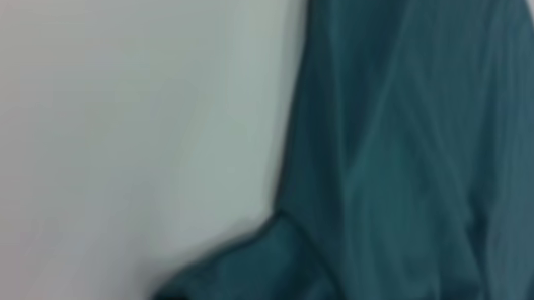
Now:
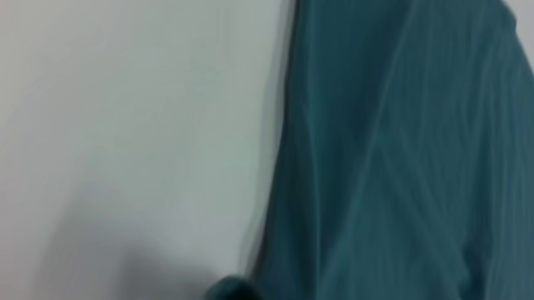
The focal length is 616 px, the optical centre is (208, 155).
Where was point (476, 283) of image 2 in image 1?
[480, 226]
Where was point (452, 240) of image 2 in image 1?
[459, 182]
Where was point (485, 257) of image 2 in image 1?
[489, 203]
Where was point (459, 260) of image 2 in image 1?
[465, 202]
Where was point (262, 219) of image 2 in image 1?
[287, 132]
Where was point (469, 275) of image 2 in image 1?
[473, 217]
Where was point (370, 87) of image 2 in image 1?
[391, 17]
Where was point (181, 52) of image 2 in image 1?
out of view
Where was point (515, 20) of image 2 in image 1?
out of view
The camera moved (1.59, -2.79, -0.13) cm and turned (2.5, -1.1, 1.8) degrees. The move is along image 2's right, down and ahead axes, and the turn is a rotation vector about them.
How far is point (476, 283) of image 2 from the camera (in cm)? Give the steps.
Match in image 1: (480, 226)
Lens distortion: small
Without the rotation = (480, 226) rotated by (-2.5, 1.1, -1.8) degrees = (498, 245)
Parallax in y = 245 - 283 = -38 px
Pixels from centre = 245 - 155 = 90 px
Depth = (focal length · move down - pixels from centre · move ahead) / parallax = (616 · (-2.79) - 90 · (-0.13)) / (-38) = (-1718.64 - (-11.7)) / (-38) = -1706.94 / (-38) = 44.9 cm
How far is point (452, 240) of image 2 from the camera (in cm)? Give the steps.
Match in image 1: (459, 182)
Lens distortion: small
Without the rotation = (459, 182) rotated by (-2.5, 1.1, -1.8) degrees = (475, 201)
Parallax in y = 201 - 240 = -39 px
Pixels from centre = 201 - 155 = 46 px
Depth = (focal length · move down - pixels from centre · move ahead) / parallax = (616 · (-2.79) - 46 · (-0.13)) / (-39) = (-1718.64 - (-5.98)) / (-39) = -1712.66 / (-39) = 43.9 cm
